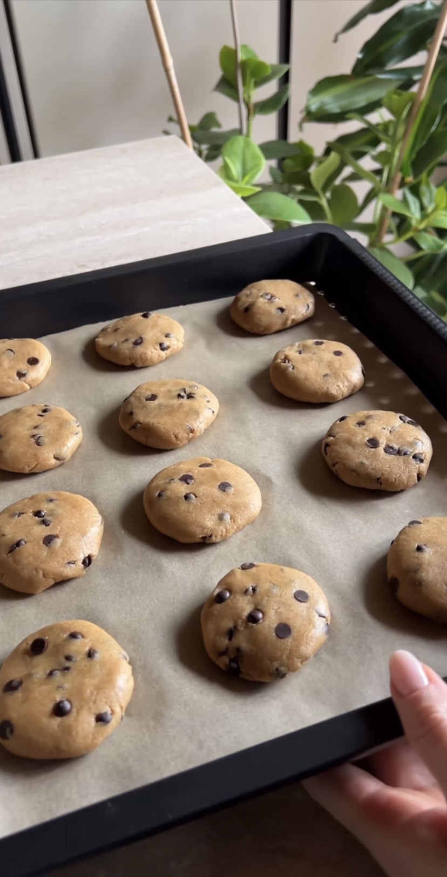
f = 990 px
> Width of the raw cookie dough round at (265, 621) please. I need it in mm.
About 70 mm
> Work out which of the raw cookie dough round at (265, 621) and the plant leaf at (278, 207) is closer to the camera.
The raw cookie dough round
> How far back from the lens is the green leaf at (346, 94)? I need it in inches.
About 37 in
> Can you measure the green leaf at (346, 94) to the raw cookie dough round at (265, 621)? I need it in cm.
About 58 cm
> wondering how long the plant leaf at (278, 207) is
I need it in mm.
About 55 mm
